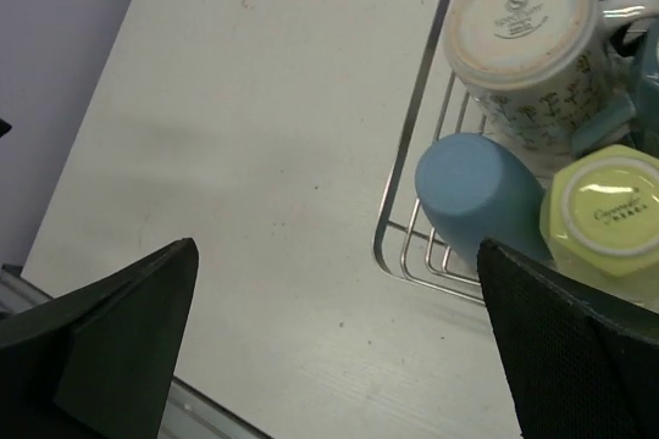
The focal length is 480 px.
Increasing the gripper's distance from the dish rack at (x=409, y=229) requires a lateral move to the left.
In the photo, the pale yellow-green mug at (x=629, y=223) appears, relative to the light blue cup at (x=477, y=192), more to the right.
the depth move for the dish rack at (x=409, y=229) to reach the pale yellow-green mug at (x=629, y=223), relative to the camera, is closer
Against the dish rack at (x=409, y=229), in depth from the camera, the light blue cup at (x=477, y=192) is closer.
